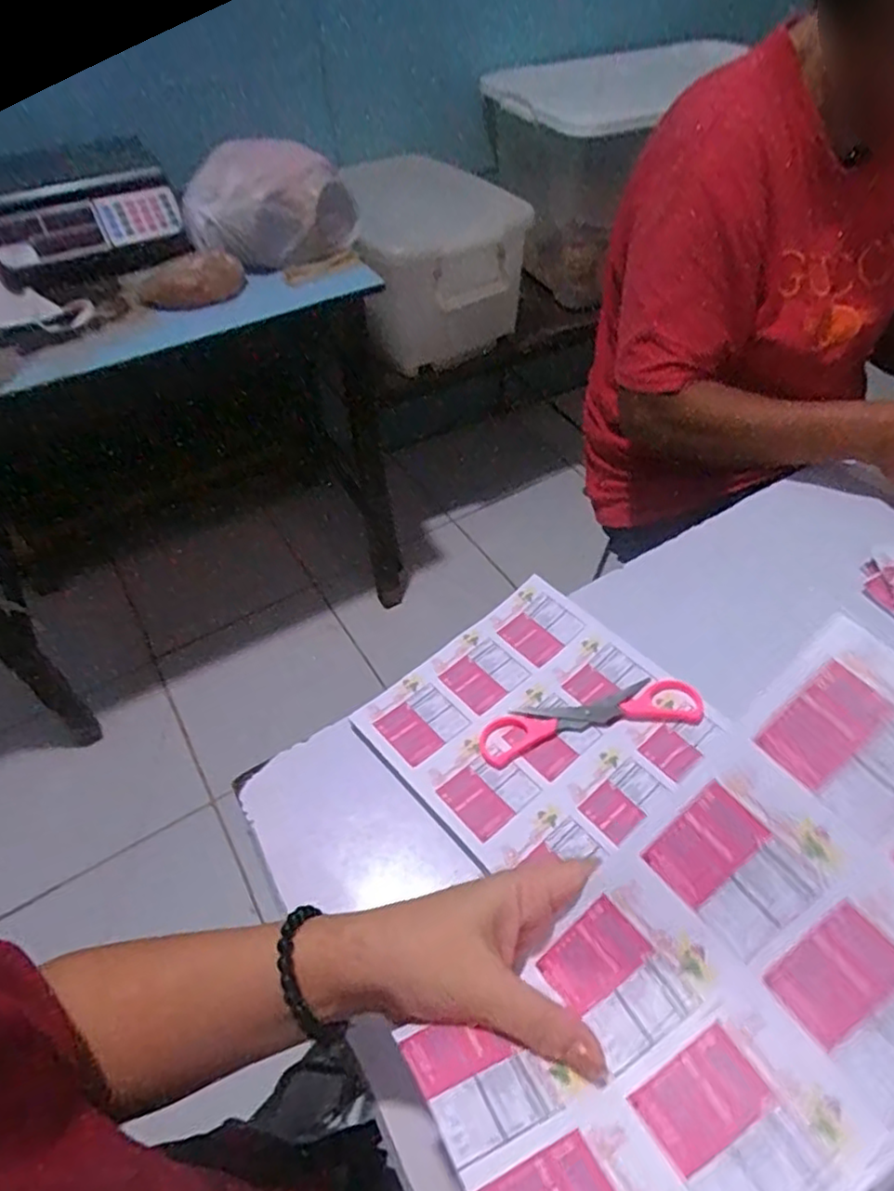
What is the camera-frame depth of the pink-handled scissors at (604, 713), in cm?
49.9
